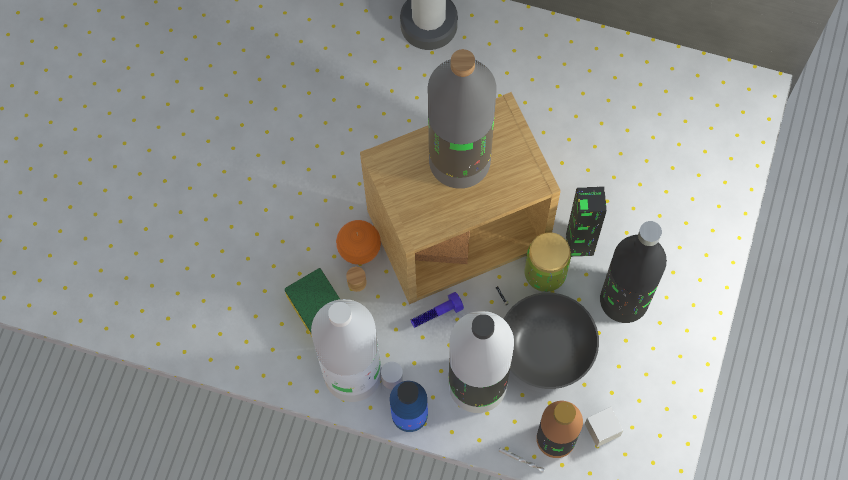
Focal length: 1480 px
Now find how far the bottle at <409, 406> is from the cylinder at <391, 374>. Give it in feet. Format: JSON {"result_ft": 0.3}
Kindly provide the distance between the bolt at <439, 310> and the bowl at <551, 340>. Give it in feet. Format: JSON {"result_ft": 0.6}
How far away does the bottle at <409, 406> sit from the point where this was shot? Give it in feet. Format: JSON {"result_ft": 6.9}
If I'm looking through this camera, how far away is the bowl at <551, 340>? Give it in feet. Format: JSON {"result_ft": 7.4}
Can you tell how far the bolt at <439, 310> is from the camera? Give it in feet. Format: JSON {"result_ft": 7.4}
